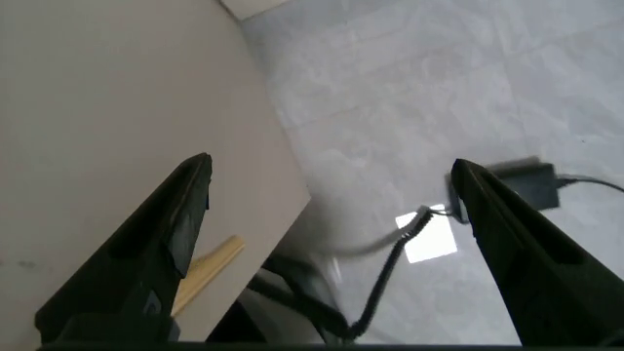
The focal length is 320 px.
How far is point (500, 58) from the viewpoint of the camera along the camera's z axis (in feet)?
2.34

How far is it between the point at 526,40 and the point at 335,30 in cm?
42.2

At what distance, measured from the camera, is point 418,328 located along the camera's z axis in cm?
83.0

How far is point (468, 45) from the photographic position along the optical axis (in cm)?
71.6

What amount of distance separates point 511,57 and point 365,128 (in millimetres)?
359

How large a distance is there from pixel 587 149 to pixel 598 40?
0.24m

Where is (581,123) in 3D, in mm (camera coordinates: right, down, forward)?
(613, -117, 716)

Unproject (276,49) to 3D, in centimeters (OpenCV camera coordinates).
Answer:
(-8.1, -29.8, 75.6)

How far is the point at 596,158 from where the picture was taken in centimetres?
72.2

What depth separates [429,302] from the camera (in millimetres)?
810

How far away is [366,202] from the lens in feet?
2.58

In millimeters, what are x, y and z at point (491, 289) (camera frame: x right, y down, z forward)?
(446, 281, 781)

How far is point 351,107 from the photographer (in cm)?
75.8

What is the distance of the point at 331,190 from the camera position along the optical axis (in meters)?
0.79

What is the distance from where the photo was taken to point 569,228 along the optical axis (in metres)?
0.73

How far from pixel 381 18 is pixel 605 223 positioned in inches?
27.47

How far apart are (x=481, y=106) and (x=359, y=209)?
1.212 ft

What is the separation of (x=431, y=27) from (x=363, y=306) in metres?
0.71
